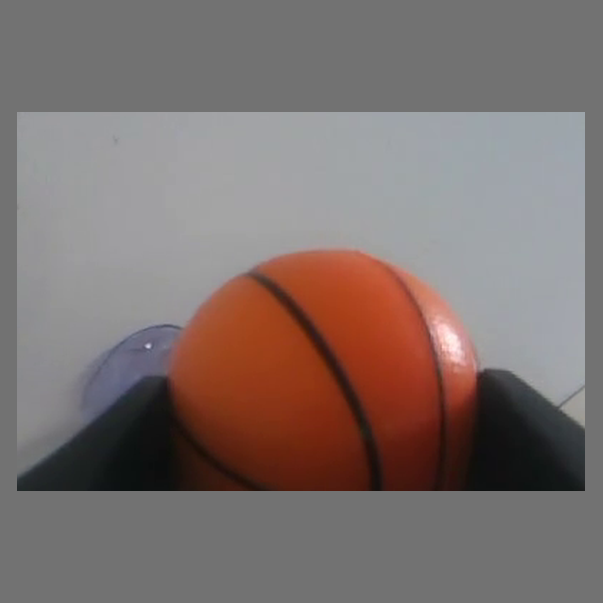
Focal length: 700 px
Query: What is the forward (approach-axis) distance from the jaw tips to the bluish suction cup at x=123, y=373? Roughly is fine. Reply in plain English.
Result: The forward offset of the bluish suction cup at x=123, y=373 from the gripper's fingertips along the tool axis is 0.08 m.
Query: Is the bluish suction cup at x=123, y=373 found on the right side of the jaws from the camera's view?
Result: no
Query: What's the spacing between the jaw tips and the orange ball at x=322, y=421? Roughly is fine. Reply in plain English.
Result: The distance separating the orange ball at x=322, y=421 from the fingertips is 0.02 m.
